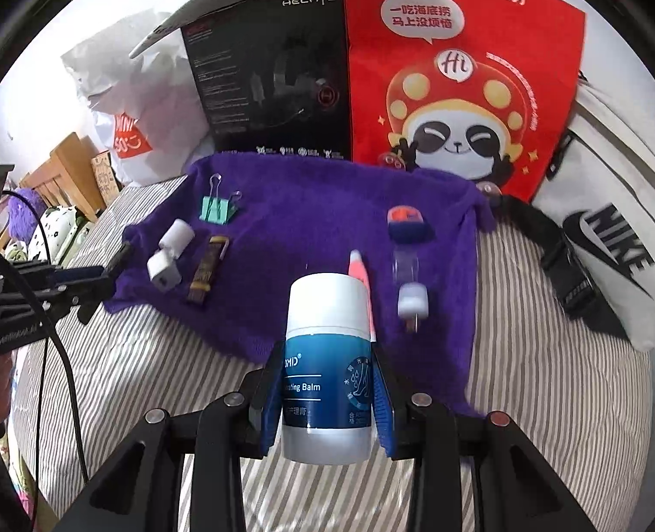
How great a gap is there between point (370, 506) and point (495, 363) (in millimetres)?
144

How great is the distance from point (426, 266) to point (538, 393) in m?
0.154

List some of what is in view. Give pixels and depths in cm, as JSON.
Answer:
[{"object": "balm tube", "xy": [328, 359], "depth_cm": 9.0}]

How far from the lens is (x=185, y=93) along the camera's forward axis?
27.1 cm

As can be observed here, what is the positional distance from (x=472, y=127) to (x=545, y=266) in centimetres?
16.2

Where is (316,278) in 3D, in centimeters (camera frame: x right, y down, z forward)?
(-0.4, 0.5, 10.7)

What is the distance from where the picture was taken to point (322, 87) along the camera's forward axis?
24.6cm

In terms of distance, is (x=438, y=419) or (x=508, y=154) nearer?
(x=438, y=419)

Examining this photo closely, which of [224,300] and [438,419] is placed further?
[224,300]

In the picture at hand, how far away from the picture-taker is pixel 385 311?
202mm

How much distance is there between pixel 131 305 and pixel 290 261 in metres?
0.186

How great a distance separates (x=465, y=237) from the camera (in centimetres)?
20.7

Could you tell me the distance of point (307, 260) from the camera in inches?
9.35

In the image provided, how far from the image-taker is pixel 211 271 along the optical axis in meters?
0.228

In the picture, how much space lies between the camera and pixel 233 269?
239 millimetres

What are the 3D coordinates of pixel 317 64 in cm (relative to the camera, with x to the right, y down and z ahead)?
(-1.1, -21.6, 22.4)

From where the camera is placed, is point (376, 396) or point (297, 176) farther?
point (297, 176)

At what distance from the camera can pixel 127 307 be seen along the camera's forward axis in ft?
0.758
